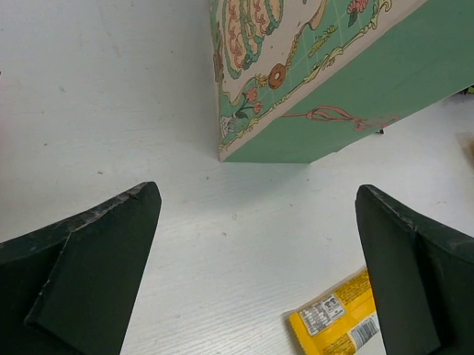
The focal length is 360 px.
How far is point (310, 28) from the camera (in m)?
0.236
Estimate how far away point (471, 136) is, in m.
0.581
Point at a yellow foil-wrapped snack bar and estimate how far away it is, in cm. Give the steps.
Position in the image: (333, 326)
Opposite edges: (325, 295), (358, 348)
Apparent span = sqrt((358 - 325)^2 + (348 - 295)^2) = 62 px
Physical span: about 5.6 cm
Distance from the camera = focal length * physical span / apparent span = 360 * 5.6 / 62 = 32.5 cm
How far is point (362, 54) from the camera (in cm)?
20.0
